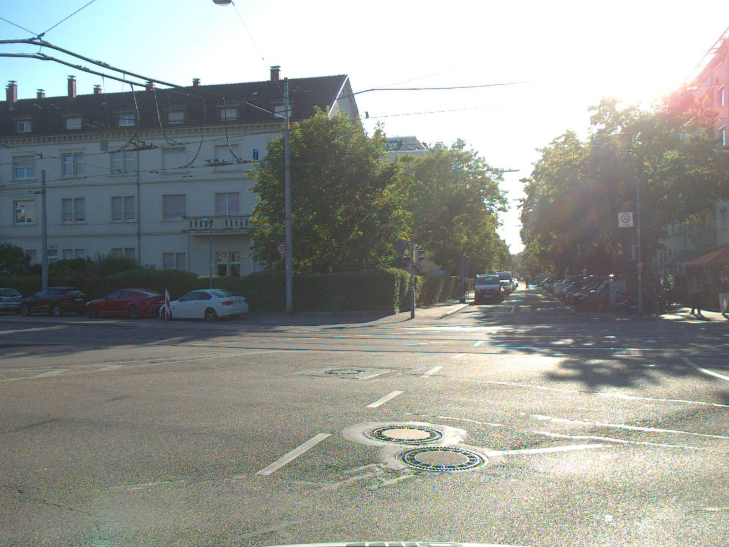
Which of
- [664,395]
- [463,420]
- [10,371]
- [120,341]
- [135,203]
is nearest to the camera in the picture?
[463,420]

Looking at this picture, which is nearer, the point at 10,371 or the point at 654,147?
the point at 10,371

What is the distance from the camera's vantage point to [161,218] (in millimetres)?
57753

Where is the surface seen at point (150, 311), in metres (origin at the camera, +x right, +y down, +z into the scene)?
(-10.39, 1.77, 35.73)

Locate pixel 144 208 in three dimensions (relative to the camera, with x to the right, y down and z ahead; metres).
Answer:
(-17.36, -4.88, 58.09)

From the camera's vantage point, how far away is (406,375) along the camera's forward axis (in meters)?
11.6

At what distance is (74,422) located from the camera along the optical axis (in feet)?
25.3

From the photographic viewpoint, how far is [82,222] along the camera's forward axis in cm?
5944

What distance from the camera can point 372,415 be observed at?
7981 mm

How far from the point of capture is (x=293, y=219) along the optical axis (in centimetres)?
3937

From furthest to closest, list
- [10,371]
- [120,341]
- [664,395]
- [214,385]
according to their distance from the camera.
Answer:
[120,341]
[10,371]
[214,385]
[664,395]

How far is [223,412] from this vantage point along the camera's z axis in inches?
321

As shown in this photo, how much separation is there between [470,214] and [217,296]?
41.1m

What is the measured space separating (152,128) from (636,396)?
5360 centimetres

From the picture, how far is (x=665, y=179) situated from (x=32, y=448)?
105 feet

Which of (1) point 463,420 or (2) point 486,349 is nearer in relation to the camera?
(1) point 463,420

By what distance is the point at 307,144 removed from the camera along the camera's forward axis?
125ft

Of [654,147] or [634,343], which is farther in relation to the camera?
[654,147]

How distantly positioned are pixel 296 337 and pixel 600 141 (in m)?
21.5

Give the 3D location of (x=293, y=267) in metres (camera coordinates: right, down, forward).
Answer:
(-3.84, -0.29, 39.56)

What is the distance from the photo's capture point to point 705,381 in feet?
35.1

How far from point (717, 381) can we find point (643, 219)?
26.3 m

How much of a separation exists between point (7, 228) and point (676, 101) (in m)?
51.4
